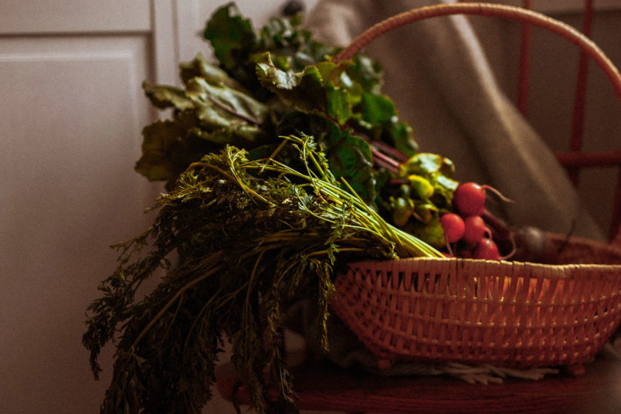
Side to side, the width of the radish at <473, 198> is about 1.6 inches.
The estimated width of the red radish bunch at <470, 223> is 3.2 inches.
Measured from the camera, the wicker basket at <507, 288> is 43.4 inches away.
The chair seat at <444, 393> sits 44.1 inches from the camera.
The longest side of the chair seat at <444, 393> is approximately 17.6 inches.
